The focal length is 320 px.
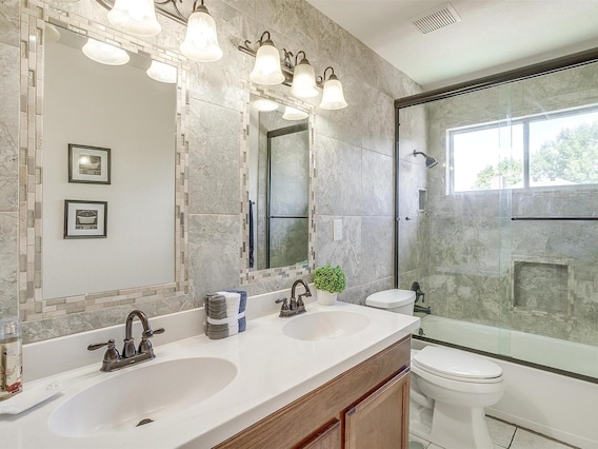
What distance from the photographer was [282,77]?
1394 mm

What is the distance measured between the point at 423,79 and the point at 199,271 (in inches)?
102

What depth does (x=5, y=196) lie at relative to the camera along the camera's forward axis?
0.86 m

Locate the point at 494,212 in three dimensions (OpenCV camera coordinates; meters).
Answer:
(1.56, -0.10, 2.56)

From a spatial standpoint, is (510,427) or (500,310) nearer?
(510,427)

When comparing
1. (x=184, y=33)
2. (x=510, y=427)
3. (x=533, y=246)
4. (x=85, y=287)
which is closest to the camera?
(x=85, y=287)

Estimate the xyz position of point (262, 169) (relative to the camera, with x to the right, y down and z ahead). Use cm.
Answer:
(-17, -26, 151)

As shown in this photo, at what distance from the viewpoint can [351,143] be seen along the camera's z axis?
6.74 feet

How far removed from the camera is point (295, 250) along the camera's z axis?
1.70 m

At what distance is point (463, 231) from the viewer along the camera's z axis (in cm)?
270

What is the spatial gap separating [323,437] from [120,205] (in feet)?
3.16

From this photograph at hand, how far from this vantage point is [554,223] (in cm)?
239

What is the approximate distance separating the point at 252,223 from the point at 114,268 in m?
0.58

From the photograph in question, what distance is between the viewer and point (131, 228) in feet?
3.64

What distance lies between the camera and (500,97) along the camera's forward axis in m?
2.38

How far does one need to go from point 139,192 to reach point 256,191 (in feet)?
1.68

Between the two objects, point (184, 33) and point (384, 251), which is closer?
point (184, 33)

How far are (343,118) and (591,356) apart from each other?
2.26 metres

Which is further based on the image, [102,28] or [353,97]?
[353,97]

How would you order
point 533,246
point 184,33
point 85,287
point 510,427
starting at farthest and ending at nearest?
point 533,246 → point 510,427 → point 184,33 → point 85,287

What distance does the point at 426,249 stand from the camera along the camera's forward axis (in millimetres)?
2790

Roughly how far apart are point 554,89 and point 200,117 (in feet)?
8.22

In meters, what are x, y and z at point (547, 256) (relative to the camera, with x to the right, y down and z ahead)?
(1.89, 0.24, 2.43)
